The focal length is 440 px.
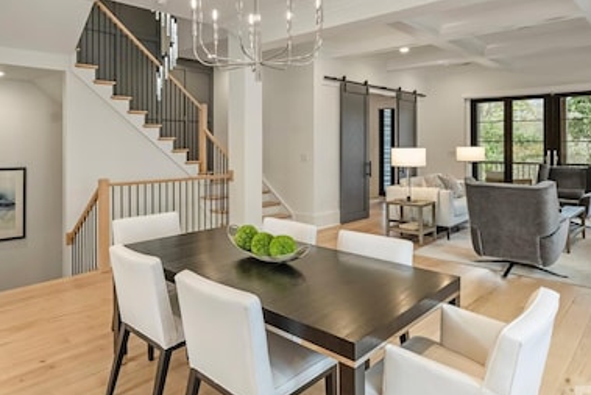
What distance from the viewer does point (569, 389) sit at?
2.76 meters

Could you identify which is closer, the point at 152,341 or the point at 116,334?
the point at 152,341

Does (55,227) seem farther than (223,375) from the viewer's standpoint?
Yes

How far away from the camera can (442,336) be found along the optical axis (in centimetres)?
211

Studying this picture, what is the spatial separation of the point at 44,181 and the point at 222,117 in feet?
11.8

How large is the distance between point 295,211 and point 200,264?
4.94m

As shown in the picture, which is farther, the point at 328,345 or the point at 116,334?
the point at 116,334

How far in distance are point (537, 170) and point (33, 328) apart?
8.67 m

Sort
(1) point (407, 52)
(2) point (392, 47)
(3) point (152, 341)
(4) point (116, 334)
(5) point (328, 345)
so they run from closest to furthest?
(5) point (328, 345)
(3) point (152, 341)
(4) point (116, 334)
(2) point (392, 47)
(1) point (407, 52)

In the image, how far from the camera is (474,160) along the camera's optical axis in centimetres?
767

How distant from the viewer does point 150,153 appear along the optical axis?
20.6 ft

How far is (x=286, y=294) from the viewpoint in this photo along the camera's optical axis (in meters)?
2.00

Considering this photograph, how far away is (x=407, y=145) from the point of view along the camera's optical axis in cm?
920

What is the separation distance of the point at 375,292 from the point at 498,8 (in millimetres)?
4625

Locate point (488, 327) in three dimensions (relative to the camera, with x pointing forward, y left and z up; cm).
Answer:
(197, -76, -50)

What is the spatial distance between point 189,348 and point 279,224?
4.29ft

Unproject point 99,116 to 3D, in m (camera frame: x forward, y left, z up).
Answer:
(5.64, 2.69, 1.11)

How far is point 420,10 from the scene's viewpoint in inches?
153

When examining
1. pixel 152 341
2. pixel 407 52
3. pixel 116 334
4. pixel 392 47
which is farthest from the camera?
pixel 407 52

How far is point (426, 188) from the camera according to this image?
6738mm

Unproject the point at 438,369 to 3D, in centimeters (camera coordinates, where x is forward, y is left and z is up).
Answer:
(159, -45, -54)

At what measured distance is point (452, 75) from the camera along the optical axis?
948 centimetres

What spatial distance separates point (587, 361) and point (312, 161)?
4451 millimetres
